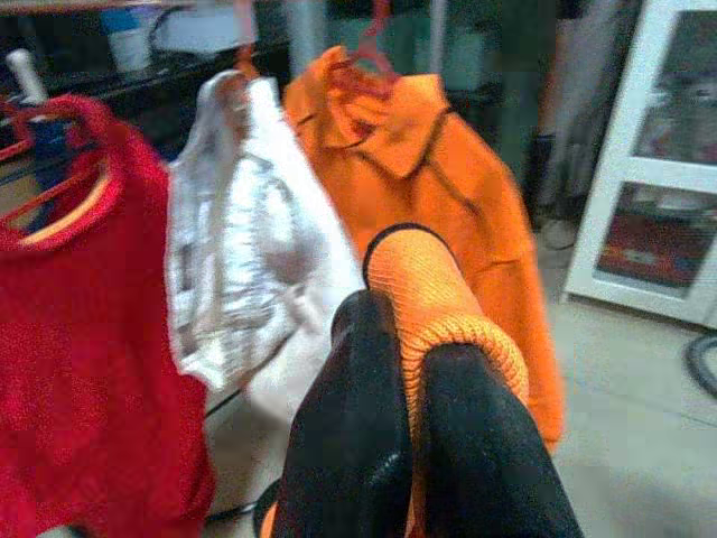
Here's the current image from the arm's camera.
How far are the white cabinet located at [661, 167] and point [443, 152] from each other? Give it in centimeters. 93.2
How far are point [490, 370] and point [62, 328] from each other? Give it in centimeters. 48.5
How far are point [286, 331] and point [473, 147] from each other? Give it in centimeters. 24.0
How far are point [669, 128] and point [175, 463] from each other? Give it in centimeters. 116.5
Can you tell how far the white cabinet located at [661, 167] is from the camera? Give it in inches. 40.9
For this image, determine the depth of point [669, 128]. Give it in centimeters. 100.1
